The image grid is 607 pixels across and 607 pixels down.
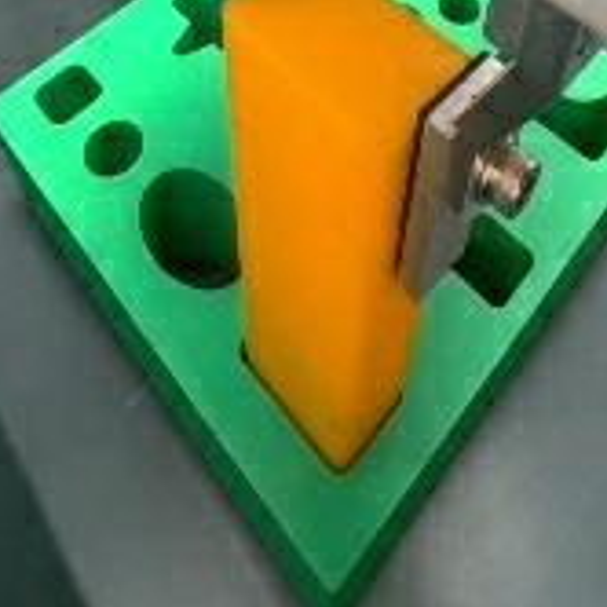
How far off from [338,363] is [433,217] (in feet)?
0.157

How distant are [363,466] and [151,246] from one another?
128 millimetres

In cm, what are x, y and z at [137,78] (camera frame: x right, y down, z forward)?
(-7.9, -8.1, 27.2)

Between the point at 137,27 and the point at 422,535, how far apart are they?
227mm

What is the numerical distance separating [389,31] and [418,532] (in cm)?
15.7

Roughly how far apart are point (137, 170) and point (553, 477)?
7.91 inches

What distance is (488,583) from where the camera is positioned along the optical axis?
8.58 inches

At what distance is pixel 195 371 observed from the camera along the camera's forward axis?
0.672ft

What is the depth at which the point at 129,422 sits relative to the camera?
0.819ft

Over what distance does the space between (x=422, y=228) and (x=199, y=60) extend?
0.634 feet

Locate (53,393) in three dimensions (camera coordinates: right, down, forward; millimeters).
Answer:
(-112, 30, 257)

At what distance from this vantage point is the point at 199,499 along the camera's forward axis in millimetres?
235

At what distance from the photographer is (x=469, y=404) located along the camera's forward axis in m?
0.199

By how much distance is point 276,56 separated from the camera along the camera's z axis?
11.8 centimetres

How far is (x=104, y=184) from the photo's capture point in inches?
9.62

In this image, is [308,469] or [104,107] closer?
[308,469]

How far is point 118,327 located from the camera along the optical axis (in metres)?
0.252

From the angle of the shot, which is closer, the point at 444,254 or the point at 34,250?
the point at 444,254

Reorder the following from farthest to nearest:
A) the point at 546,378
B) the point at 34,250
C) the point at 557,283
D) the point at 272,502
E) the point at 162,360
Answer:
the point at 34,250, the point at 546,378, the point at 557,283, the point at 162,360, the point at 272,502

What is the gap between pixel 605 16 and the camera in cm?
6.7

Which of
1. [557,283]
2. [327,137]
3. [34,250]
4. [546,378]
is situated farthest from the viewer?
[34,250]

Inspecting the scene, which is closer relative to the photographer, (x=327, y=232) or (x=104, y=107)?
(x=327, y=232)

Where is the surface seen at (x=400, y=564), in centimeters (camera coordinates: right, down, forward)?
(3.8, 7.6, 22.2)
